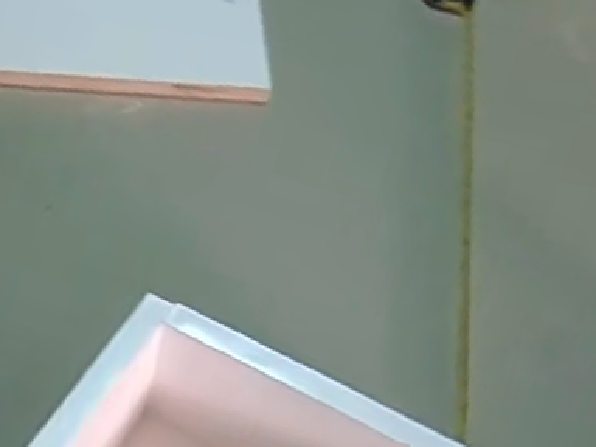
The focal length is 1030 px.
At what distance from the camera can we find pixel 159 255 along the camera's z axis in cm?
93.6

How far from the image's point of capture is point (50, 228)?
92.1 centimetres

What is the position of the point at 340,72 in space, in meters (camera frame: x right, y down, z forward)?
(0.039, -0.153, 1.080)

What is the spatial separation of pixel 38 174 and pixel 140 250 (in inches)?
4.80

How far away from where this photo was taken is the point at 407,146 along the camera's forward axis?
39.63 inches

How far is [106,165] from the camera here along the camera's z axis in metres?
0.965

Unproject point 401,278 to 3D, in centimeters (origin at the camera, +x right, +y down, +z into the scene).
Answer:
(8.7, 4.9, 92.9)

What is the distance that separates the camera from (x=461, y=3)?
4.014 feet

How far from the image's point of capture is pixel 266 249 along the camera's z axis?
951 mm

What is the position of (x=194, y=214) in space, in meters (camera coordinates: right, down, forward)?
(-0.098, -0.008, 0.962)

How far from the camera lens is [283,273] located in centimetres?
93.7

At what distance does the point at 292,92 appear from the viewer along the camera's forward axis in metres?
1.048

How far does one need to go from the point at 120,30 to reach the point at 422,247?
0.407 m

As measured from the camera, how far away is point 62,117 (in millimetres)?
979
